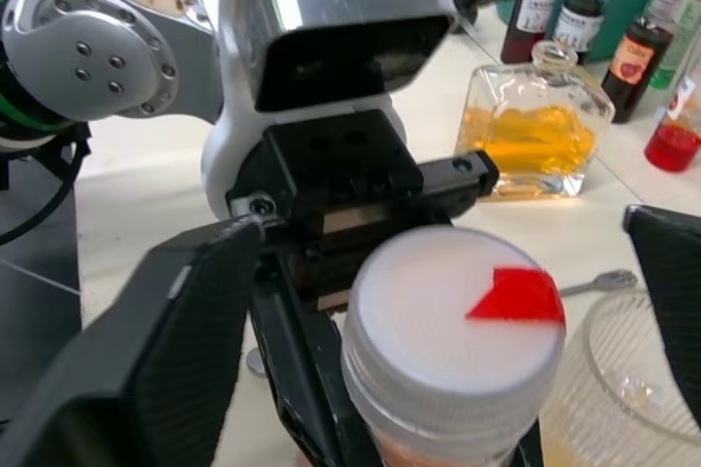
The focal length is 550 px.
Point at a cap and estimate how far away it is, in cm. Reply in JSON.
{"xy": [455, 330], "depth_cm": 9.0}
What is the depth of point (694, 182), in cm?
45.3
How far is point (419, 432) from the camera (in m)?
0.089
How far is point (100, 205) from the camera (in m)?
0.352
